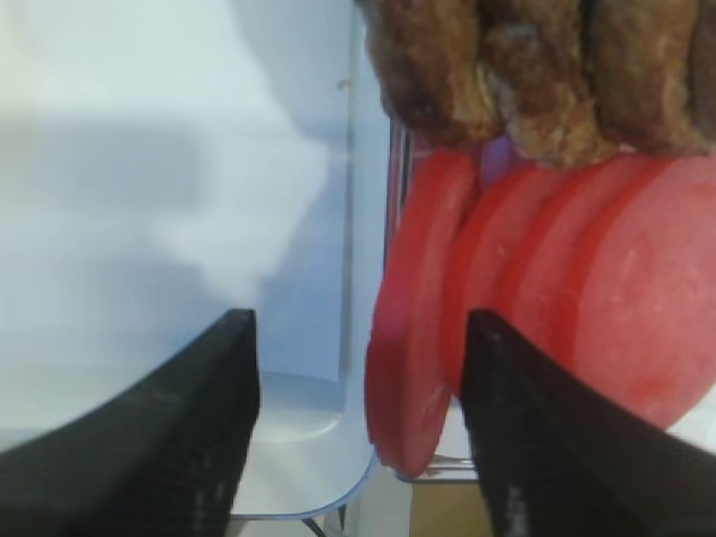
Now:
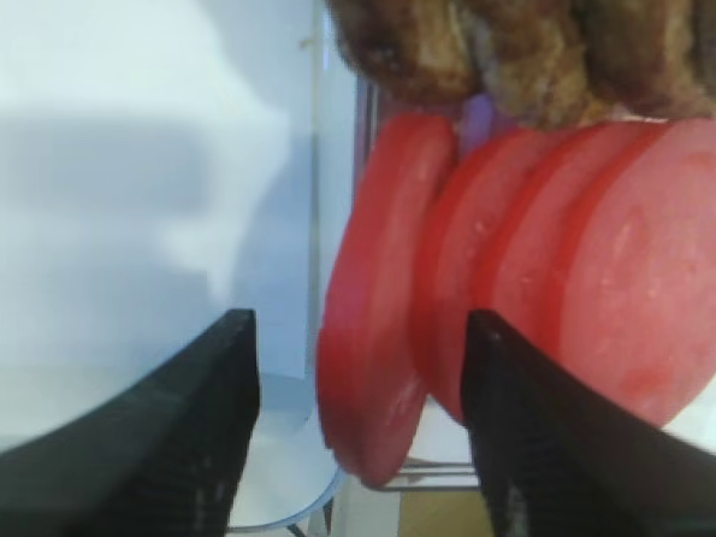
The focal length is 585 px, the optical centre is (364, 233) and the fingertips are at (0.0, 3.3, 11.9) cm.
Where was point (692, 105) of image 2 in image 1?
[690, 147]
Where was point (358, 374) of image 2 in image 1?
[400, 379]
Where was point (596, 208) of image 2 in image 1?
[605, 235]
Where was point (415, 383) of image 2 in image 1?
[442, 386]
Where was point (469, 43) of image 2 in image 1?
[494, 99]
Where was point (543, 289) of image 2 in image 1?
[558, 305]
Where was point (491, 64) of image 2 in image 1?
[514, 117]
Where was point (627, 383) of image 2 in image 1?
[634, 389]
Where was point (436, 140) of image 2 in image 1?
[462, 176]
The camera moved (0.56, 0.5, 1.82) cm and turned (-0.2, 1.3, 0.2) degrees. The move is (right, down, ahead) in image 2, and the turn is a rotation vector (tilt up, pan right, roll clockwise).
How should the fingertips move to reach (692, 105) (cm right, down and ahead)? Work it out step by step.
Same point in image 1: (690, 147)
Lens distortion: small
Corrected for the turn = (690, 147) rotated by (0.2, -1.3, -0.2) degrees = (673, 145)
Disparity in y = 145 - 105 = 40 px
Pixels from centre = 145 - 233 = -88 px
Depth = (focal length · move down - pixels from centre · move ahead) / disparity = (585 · 0.5 - (-88) · 1.82) / 40 = (292.5 - (-160.16)) / 40 = 452.66 / 40 = 11.3 cm
Right of the camera = (x - centre x) · depth / focal length = (692 - 364) · 11.3 / 585 = 6.3 cm
Down from the camera = (y - centre y) · depth / focal length = (105 - 233) · 11.3 / 585 = -2.5 cm
Offset = (right, down, depth) - fingertips = (6.3, -2.5, 11.3) - (0.0, 3.3, 11.9) = (6.3, -5.8, -0.6) cm
If I closed now, would that point be between the fingertips? no
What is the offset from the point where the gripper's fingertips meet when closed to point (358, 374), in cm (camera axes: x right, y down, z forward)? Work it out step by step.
Same point in image 1: (400, 379)
Lens distortion: small
Corrected for the turn = (400, 379) rotated by (0.2, -1.3, -0.2) degrees = (387, 377)
Disparity in x = 387 - 358 = 29 px
Pixels from centre = 387 - 364 = 23 px
Depth = (focal length · move right - pixels from centre · move ahead) / disparity = (585 · 0.56 - 23 · 1.82) / 29 = (327.6 - 41.86) / 29 = 285.74 / 29 = 9.9 cm
Right of the camera = (x - centre x) · depth / focal length = (358 - 364) · 9.9 / 585 = -0.1 cm
Down from the camera = (y - centre y) · depth / focal length = (374 - 233) · 9.9 / 585 = 2.4 cm
Offset = (right, down, depth) - fingertips = (-0.1, 2.4, 9.9) - (0.0, 3.3, 11.9) = (-0.1, -0.9, -2.0) cm
If I closed now, would that point be between the fingertips? maybe
